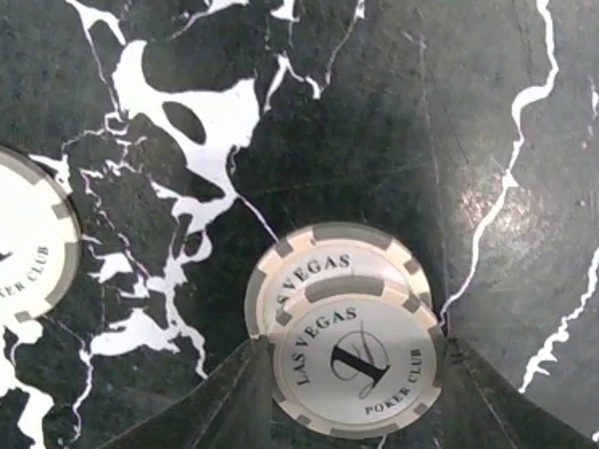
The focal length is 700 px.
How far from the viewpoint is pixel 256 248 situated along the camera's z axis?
14.7 cm

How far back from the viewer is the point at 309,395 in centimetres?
14.6

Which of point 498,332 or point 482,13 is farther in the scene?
point 498,332

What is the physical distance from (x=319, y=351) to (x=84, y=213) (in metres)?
0.055

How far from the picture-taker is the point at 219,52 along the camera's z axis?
132 millimetres

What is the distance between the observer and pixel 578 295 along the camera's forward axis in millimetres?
148

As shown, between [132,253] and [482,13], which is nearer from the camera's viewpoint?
[482,13]

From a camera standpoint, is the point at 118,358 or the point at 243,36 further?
the point at 118,358

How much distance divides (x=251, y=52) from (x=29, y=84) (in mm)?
42

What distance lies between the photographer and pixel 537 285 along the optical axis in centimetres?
14.8

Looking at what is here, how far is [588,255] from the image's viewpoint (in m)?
0.145

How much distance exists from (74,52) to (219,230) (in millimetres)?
43

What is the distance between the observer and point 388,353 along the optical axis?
141mm

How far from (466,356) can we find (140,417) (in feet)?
0.266

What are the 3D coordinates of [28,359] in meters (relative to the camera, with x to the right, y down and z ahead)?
(-0.060, 0.030, 0.159)

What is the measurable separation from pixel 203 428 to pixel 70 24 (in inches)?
3.10

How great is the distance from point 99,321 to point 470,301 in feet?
0.266

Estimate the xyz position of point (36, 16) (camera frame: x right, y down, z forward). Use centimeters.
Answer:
(-4.7, -3.7, 13.1)

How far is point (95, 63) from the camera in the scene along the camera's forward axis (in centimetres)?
13.4

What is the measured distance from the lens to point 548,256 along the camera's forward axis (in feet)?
0.476

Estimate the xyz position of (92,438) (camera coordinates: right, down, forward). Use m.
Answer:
(-0.049, 0.051, 0.167)
